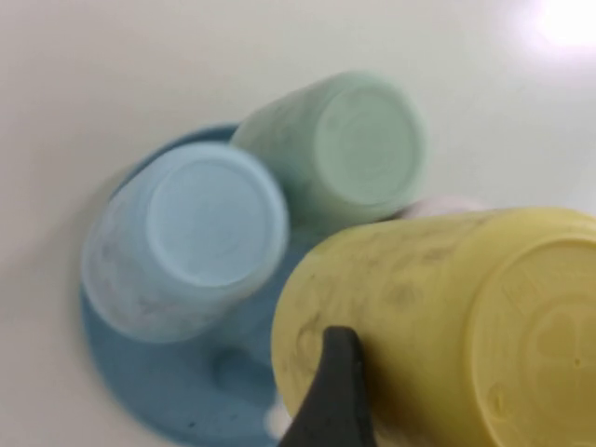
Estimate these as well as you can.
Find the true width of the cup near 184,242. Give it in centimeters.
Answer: The true width of the cup near 184,242 is 6.1 centimetres.
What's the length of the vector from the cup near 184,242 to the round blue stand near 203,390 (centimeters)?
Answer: Going straight from the cup near 184,242 to the round blue stand near 203,390 covers 16.6 centimetres.
